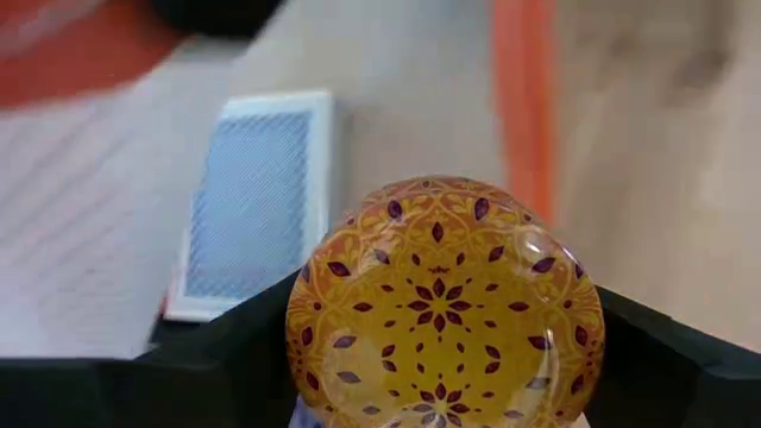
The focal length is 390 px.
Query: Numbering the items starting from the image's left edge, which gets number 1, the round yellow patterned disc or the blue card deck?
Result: the blue card deck
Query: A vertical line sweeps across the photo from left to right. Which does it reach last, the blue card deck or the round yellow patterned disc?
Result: the round yellow patterned disc
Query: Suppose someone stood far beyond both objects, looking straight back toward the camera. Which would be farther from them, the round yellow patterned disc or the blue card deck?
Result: the round yellow patterned disc
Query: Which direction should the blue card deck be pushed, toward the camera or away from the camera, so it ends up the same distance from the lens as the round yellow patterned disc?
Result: toward the camera
